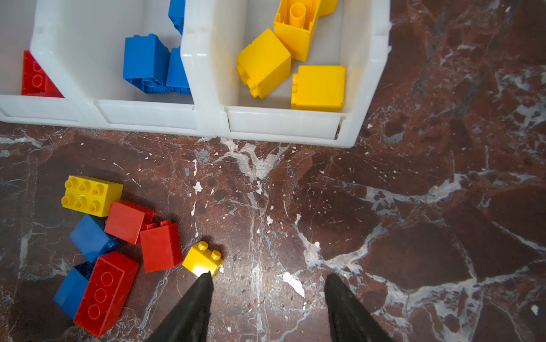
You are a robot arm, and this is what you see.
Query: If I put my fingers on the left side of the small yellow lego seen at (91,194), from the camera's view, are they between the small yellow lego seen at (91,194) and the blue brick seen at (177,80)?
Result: No
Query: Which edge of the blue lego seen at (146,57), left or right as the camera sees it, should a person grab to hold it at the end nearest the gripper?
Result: Right
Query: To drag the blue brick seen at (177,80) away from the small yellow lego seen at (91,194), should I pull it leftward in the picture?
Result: No
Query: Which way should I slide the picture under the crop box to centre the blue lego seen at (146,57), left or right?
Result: Right
